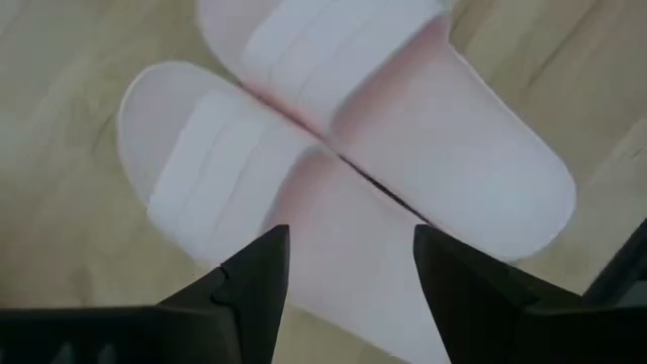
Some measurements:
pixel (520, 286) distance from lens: 2.6 inches
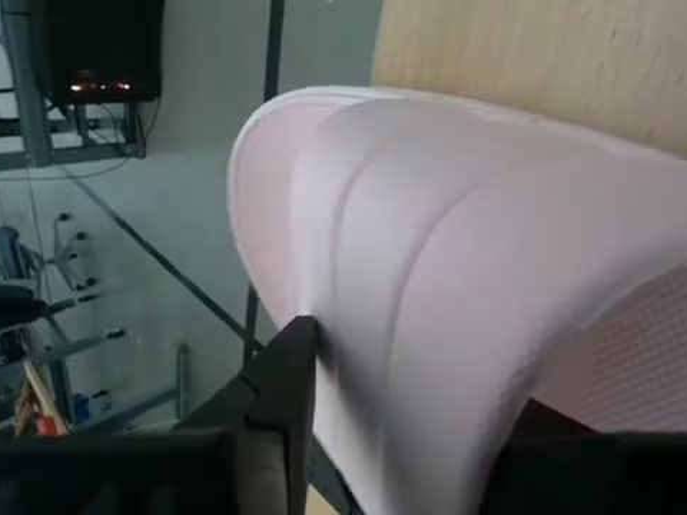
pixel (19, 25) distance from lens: 68.9 inches
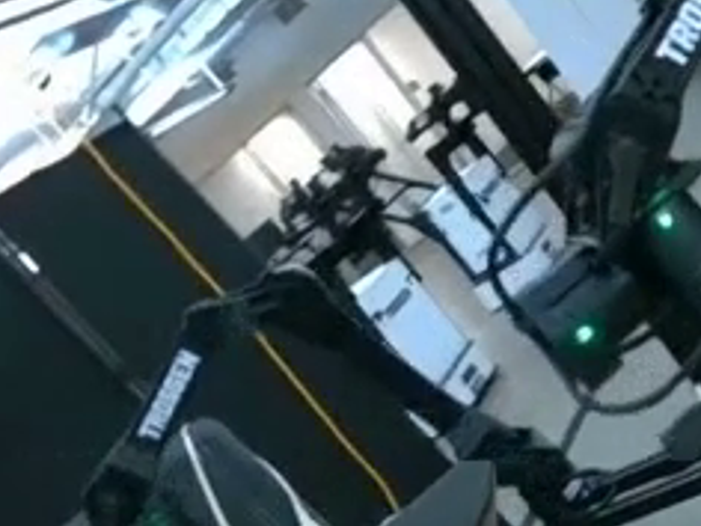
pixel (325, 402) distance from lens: 110.4 inches
